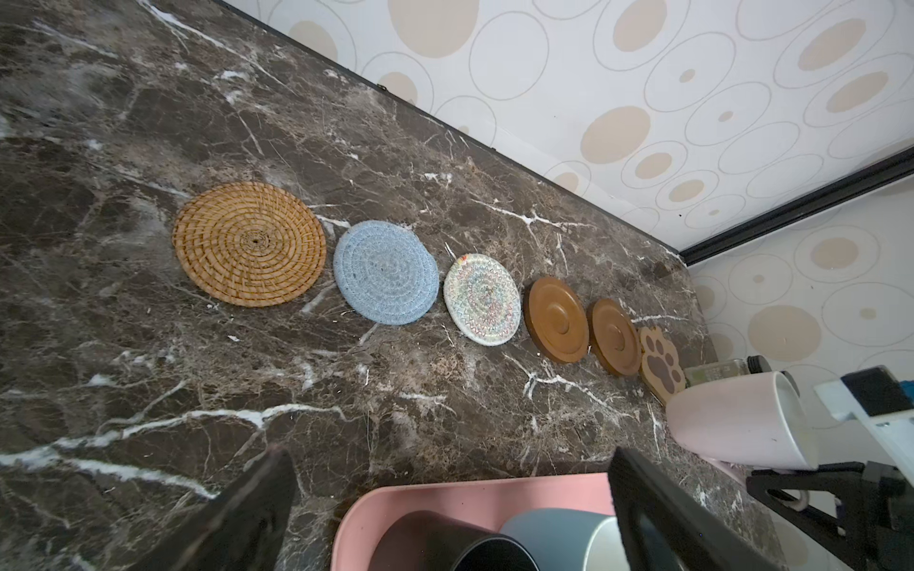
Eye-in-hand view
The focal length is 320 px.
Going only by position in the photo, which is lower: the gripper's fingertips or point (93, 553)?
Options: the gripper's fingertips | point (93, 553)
point (93, 553)
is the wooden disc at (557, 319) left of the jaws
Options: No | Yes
No
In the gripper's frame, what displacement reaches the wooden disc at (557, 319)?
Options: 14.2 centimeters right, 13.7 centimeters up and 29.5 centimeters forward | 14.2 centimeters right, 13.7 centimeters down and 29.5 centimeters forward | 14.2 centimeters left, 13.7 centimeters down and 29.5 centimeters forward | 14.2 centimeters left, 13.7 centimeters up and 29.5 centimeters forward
14.2 centimeters right, 13.7 centimeters down and 29.5 centimeters forward
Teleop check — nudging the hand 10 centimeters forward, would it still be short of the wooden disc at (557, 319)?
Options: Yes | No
Yes
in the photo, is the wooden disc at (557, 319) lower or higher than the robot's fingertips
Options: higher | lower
higher
